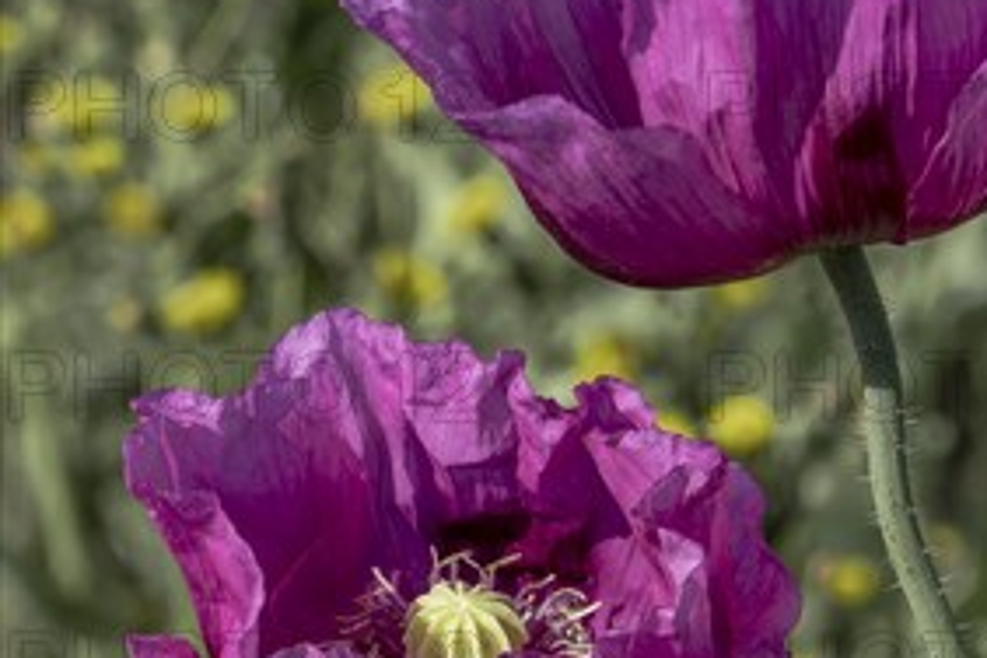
What's the distance from my viewpoint to the poppy flower center at [470, 621]? Tell me briefly. -> Somewhere near 25.3in.
